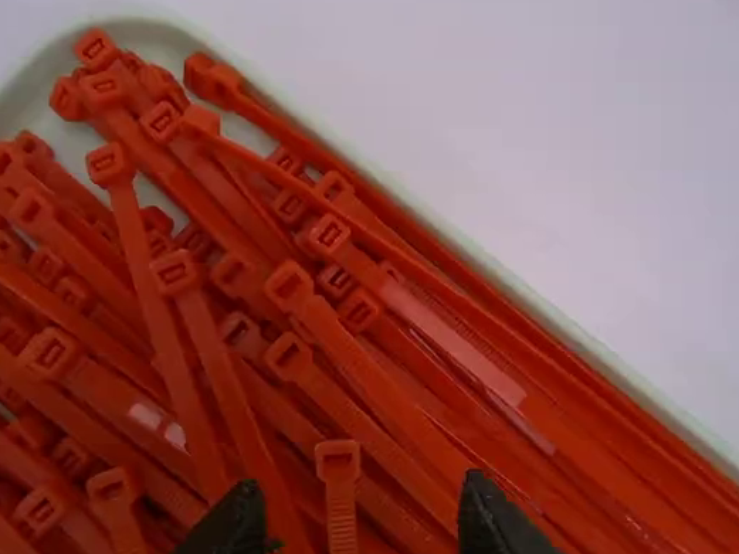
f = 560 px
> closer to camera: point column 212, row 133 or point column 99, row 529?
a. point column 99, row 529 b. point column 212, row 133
a.
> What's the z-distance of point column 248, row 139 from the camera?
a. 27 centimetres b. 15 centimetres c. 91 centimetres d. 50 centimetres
b.
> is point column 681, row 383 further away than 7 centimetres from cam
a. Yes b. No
a.
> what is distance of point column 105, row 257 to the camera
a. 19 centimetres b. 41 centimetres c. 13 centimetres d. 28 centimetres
c.
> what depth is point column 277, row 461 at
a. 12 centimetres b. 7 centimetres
a.
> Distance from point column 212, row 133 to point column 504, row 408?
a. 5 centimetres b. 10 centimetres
b.
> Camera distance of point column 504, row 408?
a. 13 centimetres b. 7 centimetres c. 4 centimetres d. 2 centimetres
a.
